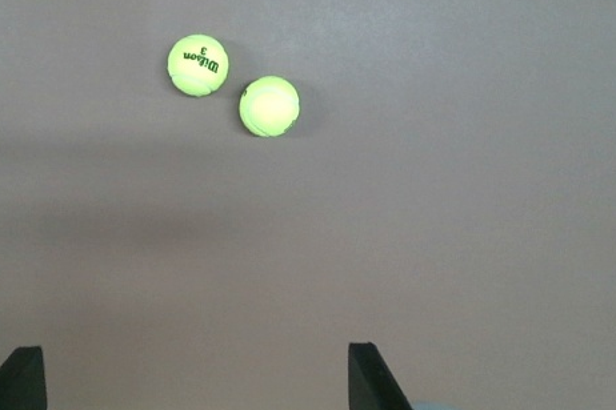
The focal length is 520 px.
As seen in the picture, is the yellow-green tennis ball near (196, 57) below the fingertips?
no
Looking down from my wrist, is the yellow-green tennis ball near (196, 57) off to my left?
yes
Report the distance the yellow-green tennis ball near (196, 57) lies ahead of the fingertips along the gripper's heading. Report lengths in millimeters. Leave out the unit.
409
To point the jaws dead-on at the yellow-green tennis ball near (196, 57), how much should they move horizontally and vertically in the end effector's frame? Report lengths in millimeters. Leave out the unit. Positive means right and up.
[-23, 130]
